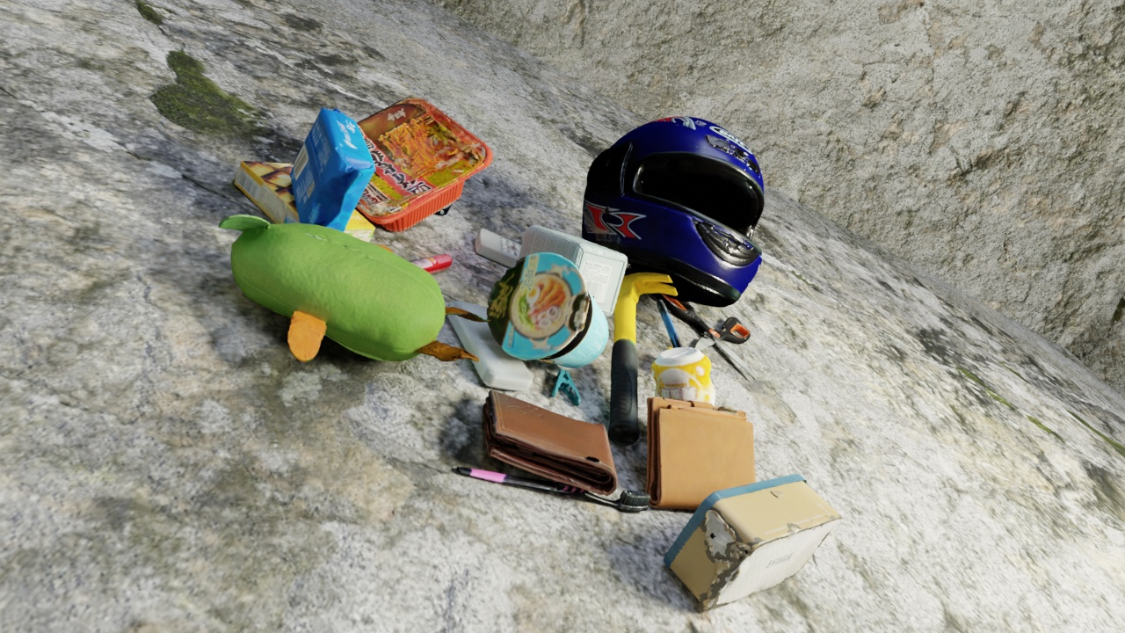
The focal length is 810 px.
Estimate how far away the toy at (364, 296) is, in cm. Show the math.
Opposite edges: (221, 221), (476, 359)
True span ≈ 26.1 cm
Span in pixels = √((476 − 221)² + (359 − 221)²) = 290 px
Depth = focal length × true span / span in pixels = 810 × 26.1 / 290 = 72.9 cm
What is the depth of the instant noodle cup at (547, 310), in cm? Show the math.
Opposite edges: (486, 317), (605, 317)
True span ≈ 12.6 cm
Span in pixels = 605 − 486 = 119 px
Depth = focal length × true span / span in pixels = 810 × 12.6 / 119 = 85.8 cm
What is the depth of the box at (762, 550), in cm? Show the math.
Opposite edges: (690, 592), (805, 480)
True span ≈ 14.1 cm
Span in pixels = √((805 − 690)² + (592 − 480)²) = 161 px
Depth = focal length × true span / span in pixels = 810 × 14.1 / 161 = 70.9 cm
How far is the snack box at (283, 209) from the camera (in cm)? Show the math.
Opposite edges: (250, 160), (363, 240)
True span ≈ 15.3 cm
Span in pixels = √((363 − 250)² + (240 − 160)²) = 138 px
Depth = focal length × true span / span in pixels = 810 × 15.3 / 138 = 89.8 cm
